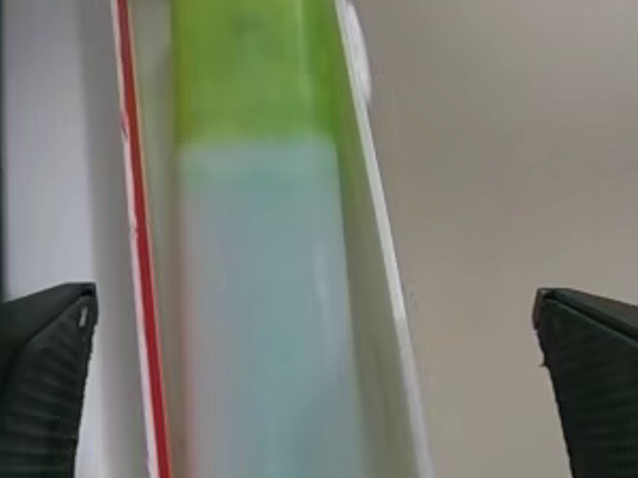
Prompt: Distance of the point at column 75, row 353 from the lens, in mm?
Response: 100 mm

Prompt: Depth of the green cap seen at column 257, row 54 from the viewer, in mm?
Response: 132 mm

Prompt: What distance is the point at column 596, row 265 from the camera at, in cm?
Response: 14.2 cm

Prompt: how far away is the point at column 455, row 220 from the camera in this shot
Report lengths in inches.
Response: 5.8 in

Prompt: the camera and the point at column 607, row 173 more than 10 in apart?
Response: No

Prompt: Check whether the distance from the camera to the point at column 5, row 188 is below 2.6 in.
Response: No

